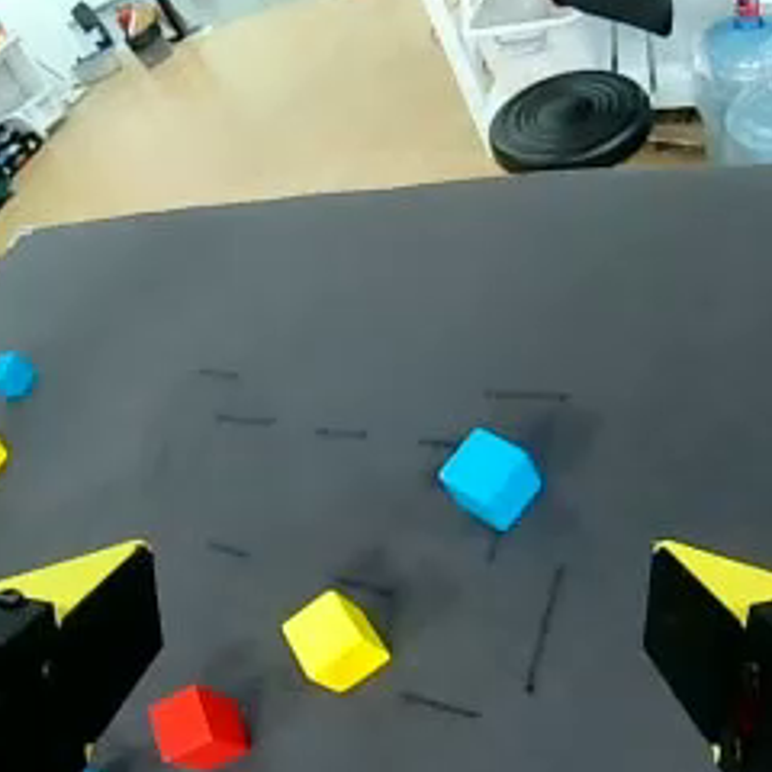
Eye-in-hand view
Query: Were the blue cube at <493, 480> swapped with the yellow cube at <329, 635>, would the blue cube at <493, 480> move toward the left side of the frame?
Result: yes
Query: If a sheet were pulled sideways across the picture so it covered the blue cube at <493, 480> before the red cube at <201, 731>, which side would it come from, right or left?
Result: right
Query: Facing the camera, which way do I nudge the red cube at <201, 731> so it gets nearer the yellow cube at <329, 635>, my left or right?
Result: left
